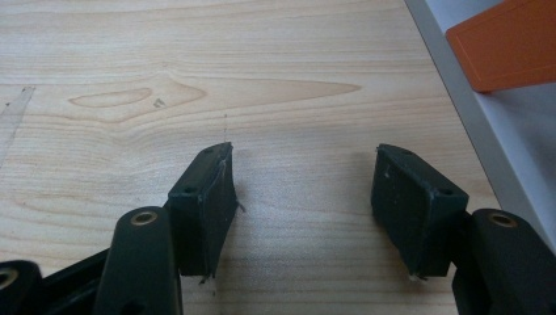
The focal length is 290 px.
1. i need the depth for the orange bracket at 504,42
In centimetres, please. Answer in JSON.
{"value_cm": 10}
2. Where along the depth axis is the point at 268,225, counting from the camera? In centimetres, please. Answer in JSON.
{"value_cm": 10}
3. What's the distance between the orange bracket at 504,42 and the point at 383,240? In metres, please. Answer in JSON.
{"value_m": 0.09}
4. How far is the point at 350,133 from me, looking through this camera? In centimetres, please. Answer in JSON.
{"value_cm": 12}
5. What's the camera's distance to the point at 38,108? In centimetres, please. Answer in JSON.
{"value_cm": 13}
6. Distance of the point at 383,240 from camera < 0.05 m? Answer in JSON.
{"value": false}
